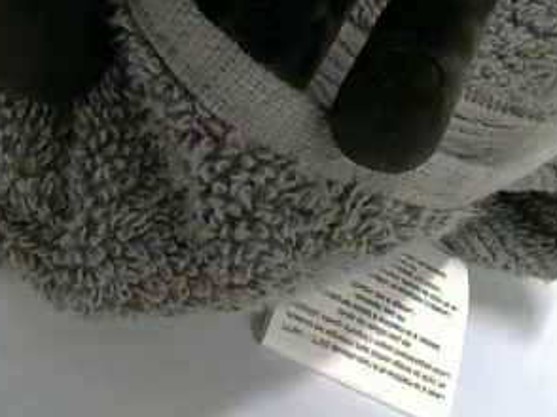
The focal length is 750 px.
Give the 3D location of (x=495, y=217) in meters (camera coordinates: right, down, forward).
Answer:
(0.051, 0.002, 0.191)

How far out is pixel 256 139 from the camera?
0.112 m

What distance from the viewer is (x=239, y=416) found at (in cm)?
14.3

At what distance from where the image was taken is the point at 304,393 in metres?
0.153

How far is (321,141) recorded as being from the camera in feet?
0.378

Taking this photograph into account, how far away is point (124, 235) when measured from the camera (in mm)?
118

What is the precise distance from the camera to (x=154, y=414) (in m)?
0.134

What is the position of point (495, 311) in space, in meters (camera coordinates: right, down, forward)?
(0.053, 0.025, 0.197)

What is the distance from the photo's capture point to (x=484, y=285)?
199mm

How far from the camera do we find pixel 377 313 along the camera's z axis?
17.4cm

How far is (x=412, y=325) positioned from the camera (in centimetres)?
17.8

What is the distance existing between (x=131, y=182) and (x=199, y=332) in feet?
0.140

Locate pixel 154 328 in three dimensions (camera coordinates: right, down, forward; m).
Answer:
(-0.024, 0.023, 0.143)

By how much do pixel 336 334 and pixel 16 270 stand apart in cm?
7.0
